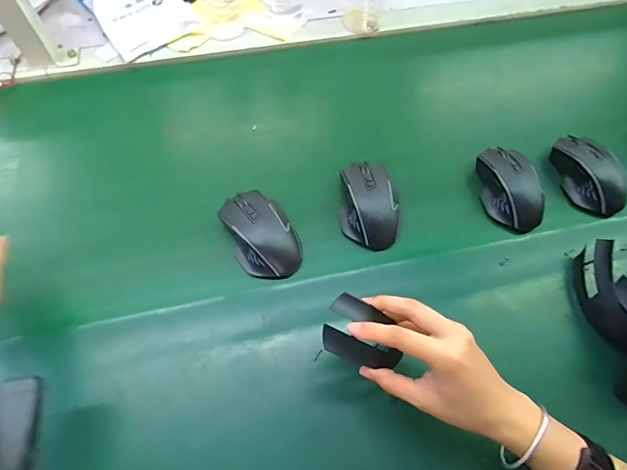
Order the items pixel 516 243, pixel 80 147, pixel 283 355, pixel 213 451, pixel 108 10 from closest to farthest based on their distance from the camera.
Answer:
1. pixel 213 451
2. pixel 283 355
3. pixel 516 243
4. pixel 108 10
5. pixel 80 147

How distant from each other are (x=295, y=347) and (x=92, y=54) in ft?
1.810

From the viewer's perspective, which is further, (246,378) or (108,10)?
(108,10)

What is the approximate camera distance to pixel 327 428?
408 mm

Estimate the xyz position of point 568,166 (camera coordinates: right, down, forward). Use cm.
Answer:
(33.4, -8.9, 54.3)

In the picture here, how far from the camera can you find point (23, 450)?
319 mm

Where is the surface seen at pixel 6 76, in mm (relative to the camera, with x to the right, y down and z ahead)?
(-452, -234, 612)

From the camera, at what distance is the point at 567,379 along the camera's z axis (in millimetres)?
464

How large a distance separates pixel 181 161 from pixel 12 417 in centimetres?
61.0

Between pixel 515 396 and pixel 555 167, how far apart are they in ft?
1.143

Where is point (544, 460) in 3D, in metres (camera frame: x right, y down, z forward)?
(0.190, 0.186, 0.342)

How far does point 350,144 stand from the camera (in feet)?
2.876

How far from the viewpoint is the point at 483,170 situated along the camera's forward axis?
54.2 cm

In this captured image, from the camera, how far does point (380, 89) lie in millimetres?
779

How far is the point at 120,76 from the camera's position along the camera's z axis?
72.5 centimetres

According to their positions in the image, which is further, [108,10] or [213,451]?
[108,10]

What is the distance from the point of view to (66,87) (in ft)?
2.281

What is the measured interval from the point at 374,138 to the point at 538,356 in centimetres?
51.9

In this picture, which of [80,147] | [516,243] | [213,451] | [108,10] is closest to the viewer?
[213,451]

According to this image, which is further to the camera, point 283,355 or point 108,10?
point 108,10

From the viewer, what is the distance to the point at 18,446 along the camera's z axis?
12.49 inches

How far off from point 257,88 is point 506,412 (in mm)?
695

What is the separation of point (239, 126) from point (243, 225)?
44.7 centimetres
